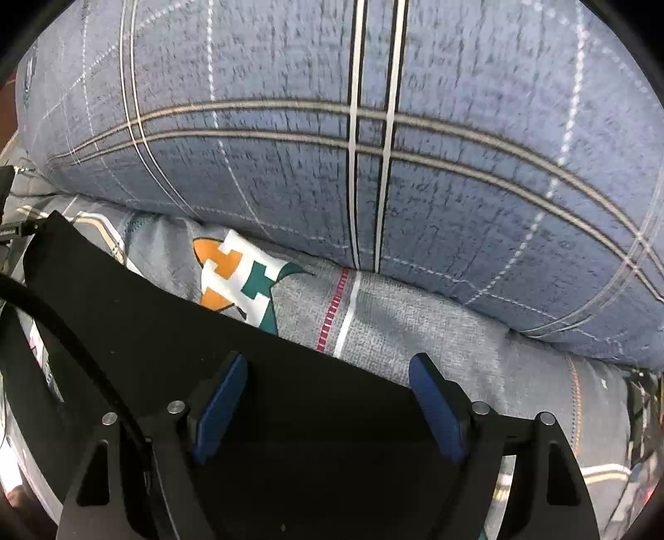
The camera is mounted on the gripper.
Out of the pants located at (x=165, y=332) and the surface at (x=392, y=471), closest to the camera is the surface at (x=392, y=471).
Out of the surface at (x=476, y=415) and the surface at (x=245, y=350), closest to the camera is the surface at (x=476, y=415).
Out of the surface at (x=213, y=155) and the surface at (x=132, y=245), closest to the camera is the surface at (x=213, y=155).
